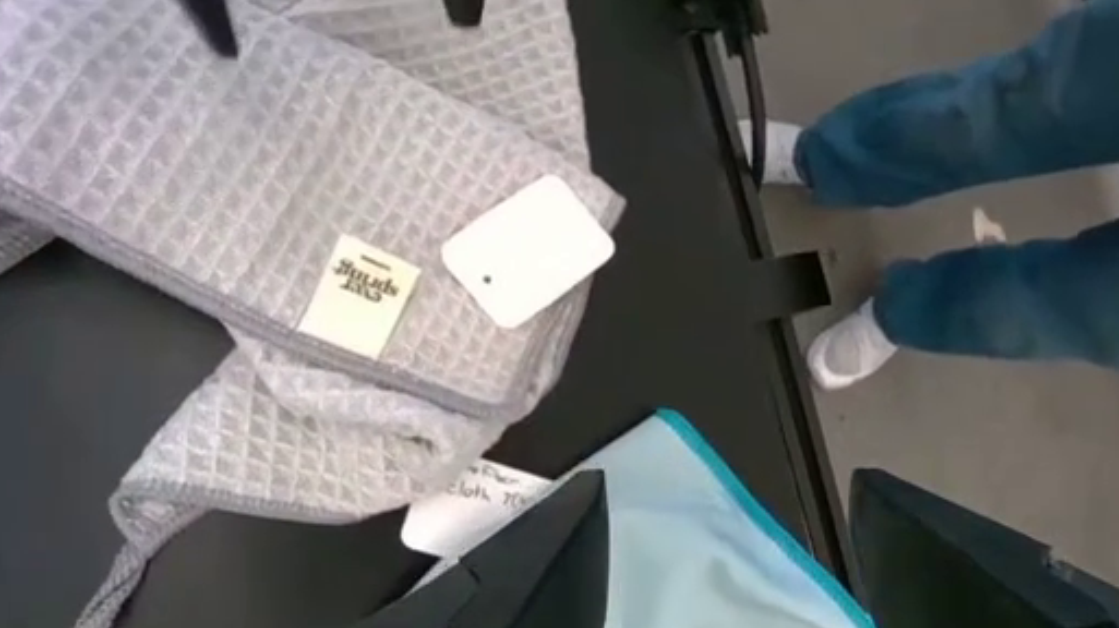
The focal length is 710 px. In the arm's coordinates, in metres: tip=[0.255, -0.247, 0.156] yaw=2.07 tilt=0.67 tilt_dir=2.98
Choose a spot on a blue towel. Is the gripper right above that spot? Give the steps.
Blue towel: pixel (710, 592)
Going straight down, the gripper lands at: (501, 510)
Error right in the picture ~ 0.063 m
Error up in the picture ~ -0.027 m
Picture right, in the arm's axes = (cos(yaw), sin(yaw)) = (cos(2.07), sin(2.07)) = (-0.479, 0.878)
Picture up, in the arm's axes = (-sin(yaw), cos(yaw)) = (-0.878, -0.479)
Move = error right * picture right + error up * picture up = 0.063 * (-0.479, 0.878) + (-0.027) * (-0.878, -0.479) = (-0.006, 0.068) m
Goal = tip + move = (0.255, -0.247) + (-0.006, 0.068) = (0.249, -0.179) m
Distance to move = sqrt((-0.006)**2 + 0.068**2) = 0.068 m
Lined up (within 0.02 m)? 0.068 >= 0.02, so no
